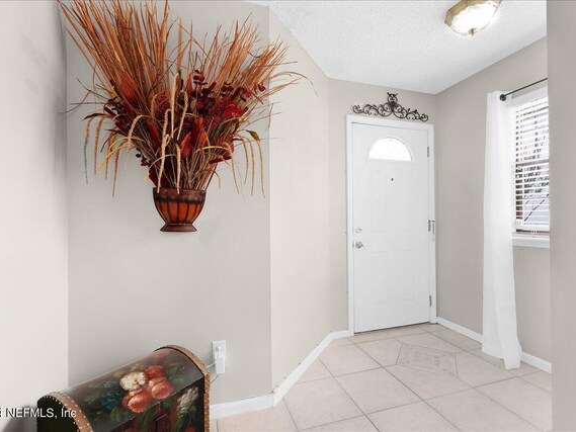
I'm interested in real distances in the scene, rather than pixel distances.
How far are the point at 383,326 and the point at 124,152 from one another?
2696 mm

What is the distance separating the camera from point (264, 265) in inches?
68.3

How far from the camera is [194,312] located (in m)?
1.61

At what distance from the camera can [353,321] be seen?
2.81 metres

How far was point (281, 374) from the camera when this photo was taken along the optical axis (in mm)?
1887

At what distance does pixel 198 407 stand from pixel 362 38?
99.0 inches

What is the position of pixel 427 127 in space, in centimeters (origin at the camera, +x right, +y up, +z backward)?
(147, 93, -306)

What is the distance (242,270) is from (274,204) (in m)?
0.44

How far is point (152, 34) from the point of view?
1281 millimetres

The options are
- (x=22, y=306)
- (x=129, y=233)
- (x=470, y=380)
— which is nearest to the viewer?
(x=22, y=306)

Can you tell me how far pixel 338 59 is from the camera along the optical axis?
8.00ft

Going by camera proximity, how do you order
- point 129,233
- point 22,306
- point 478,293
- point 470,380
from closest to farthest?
1. point 22,306
2. point 129,233
3. point 470,380
4. point 478,293

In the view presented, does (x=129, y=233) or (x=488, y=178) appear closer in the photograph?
(x=129, y=233)

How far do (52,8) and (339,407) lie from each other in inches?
99.6

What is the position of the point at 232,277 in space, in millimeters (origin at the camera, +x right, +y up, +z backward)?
(-319, -354, -1675)

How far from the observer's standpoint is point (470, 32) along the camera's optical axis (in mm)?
1912

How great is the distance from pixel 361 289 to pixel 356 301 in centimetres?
13

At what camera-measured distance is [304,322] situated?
220cm

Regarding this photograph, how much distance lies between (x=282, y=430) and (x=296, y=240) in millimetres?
1110

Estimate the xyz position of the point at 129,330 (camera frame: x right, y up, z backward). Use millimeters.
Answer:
(-822, -592, -1515)

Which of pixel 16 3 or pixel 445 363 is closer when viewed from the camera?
pixel 16 3

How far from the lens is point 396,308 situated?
117 inches

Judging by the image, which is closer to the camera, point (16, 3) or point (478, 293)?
point (16, 3)
